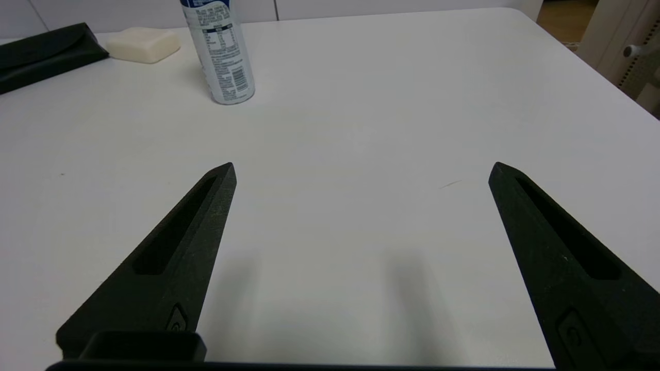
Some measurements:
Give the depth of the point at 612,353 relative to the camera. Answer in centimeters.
6.2 centimeters
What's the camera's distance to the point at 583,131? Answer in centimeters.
29.4 centimeters
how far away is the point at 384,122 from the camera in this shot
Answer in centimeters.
32.2 centimeters
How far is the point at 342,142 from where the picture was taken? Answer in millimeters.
303 millimeters
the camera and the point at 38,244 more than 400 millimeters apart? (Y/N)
N
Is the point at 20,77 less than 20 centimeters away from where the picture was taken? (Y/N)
N
